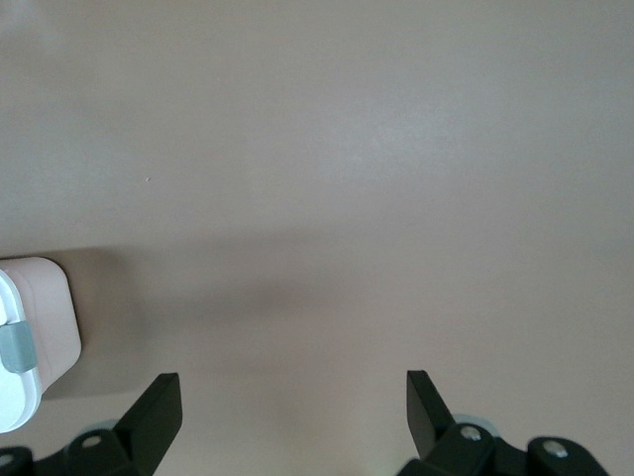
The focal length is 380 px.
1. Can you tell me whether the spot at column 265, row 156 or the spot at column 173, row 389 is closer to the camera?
The spot at column 173, row 389
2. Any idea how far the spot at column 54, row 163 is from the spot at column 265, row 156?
Roughly 33.9 centimetres
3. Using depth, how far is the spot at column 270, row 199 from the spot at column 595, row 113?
Roughly 50.5 centimetres
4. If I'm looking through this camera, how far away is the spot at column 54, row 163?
Roughly 60.5 centimetres
